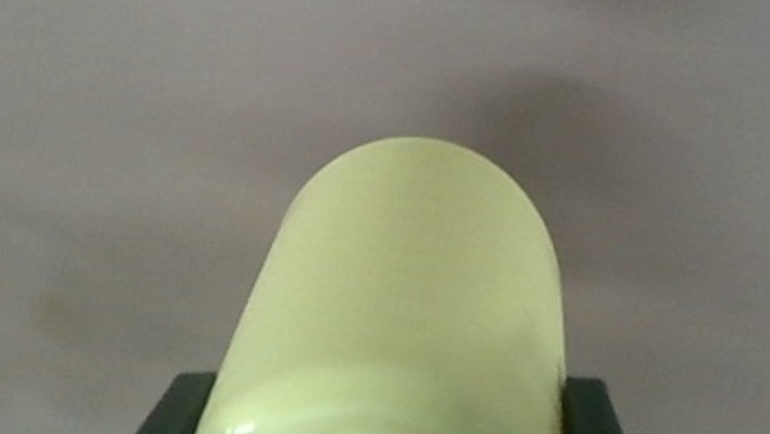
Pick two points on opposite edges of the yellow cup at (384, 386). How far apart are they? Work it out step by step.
True size ≈ 5.2 cm
Edge pixels: (215, 386), (558, 386)
Size in the image = 558 − 215 = 343 px
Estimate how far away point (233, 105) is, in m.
0.359
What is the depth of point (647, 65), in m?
0.325
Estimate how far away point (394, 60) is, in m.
0.342
